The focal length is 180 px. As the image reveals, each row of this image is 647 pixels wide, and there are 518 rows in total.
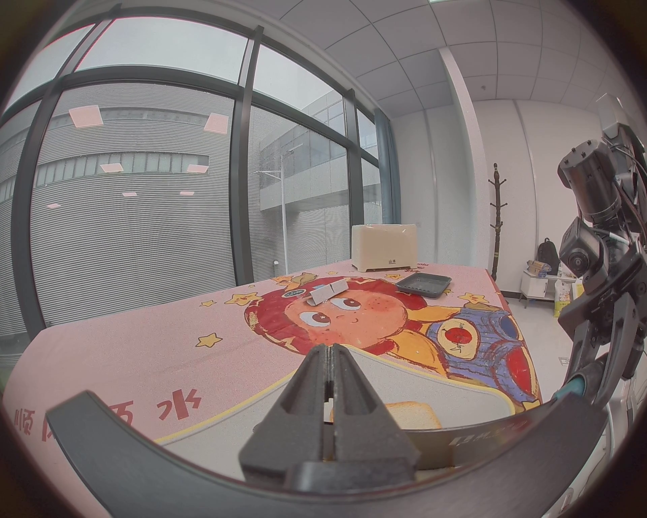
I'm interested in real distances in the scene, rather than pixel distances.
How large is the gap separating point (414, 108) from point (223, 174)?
304.4cm

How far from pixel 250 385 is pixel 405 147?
10.862 ft

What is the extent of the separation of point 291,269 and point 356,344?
132.5 cm

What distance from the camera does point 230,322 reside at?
26.2cm

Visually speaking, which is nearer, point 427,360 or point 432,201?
point 427,360

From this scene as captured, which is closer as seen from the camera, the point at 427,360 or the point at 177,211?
the point at 427,360

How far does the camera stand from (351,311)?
298 millimetres

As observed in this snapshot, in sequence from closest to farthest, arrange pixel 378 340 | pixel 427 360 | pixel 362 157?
pixel 427 360, pixel 378 340, pixel 362 157

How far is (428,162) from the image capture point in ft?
7.363

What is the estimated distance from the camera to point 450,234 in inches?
85.75

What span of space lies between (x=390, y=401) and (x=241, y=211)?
1.148 m

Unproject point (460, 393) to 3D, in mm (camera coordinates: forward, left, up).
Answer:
(101, -119, -120)

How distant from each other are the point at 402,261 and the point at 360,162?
1.857 m

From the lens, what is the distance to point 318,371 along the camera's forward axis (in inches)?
2.42

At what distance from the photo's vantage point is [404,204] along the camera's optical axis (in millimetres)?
2613

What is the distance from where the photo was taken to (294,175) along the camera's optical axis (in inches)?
56.87

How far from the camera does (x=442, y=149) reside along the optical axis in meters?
2.064

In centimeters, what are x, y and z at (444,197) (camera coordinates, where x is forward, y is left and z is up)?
(217.4, -176.3, 84.6)

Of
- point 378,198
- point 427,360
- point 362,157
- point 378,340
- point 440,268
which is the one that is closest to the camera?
point 427,360

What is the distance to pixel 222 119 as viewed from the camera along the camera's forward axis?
949mm

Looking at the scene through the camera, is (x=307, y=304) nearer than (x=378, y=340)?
No

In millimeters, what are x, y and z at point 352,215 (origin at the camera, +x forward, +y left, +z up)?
(2028, -346, 465)

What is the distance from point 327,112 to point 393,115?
152.0 cm
